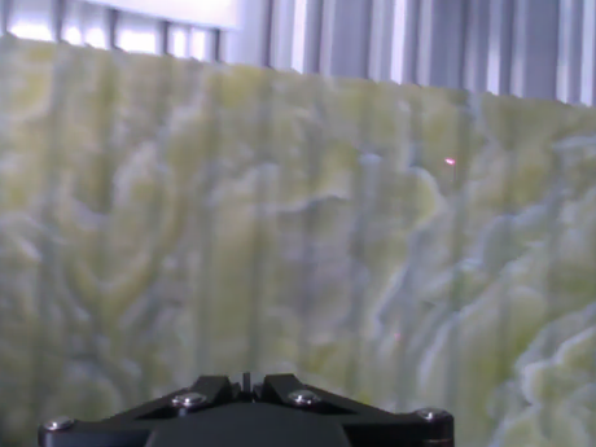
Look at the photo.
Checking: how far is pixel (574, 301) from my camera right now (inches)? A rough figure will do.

19

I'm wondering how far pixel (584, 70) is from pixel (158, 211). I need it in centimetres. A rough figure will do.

36

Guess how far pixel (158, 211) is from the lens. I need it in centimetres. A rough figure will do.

45

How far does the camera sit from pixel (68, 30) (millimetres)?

448

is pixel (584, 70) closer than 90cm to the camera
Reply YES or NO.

YES

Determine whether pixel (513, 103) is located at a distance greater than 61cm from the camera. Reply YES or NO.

NO

